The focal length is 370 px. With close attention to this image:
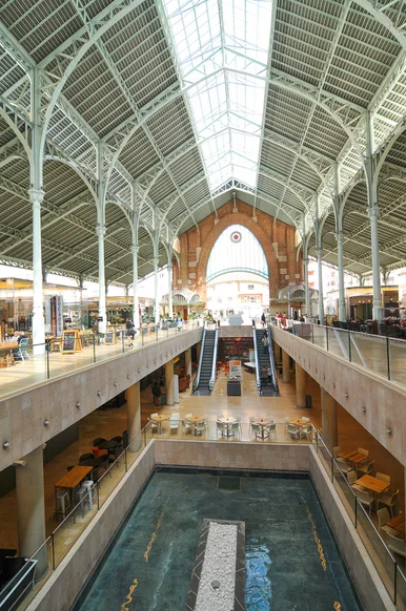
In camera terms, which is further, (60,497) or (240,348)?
(240,348)

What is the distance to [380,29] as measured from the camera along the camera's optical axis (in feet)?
47.3

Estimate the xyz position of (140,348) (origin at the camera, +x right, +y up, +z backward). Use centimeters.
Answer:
(-236, -160, -1382)

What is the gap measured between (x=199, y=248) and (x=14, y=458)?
4316cm

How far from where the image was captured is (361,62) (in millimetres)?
16411

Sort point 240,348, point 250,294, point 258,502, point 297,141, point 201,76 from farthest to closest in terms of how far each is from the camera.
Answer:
point 250,294
point 240,348
point 297,141
point 201,76
point 258,502

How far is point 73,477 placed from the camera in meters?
11.3

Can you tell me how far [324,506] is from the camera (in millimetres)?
12145

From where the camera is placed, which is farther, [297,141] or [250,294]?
[250,294]

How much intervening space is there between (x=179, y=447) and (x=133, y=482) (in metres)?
3.31

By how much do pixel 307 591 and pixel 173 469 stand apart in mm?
8180

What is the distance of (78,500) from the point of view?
10.5 meters

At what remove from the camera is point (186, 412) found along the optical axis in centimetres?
2098

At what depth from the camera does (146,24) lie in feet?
52.6

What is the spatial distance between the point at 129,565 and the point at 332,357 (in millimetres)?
7792

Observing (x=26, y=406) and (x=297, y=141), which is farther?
(x=297, y=141)

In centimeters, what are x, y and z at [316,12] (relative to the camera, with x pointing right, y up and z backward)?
(470, 1221, -1516)

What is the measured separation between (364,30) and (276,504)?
1853 centimetres

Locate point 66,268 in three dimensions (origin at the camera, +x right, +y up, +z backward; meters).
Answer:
(-15.43, 4.24, -41.64)

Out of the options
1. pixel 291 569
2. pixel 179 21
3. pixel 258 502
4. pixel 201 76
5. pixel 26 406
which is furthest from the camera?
pixel 201 76

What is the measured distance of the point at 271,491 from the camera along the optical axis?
13.9 m

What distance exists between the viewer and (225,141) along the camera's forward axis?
33351 millimetres

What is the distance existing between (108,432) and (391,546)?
1359 cm
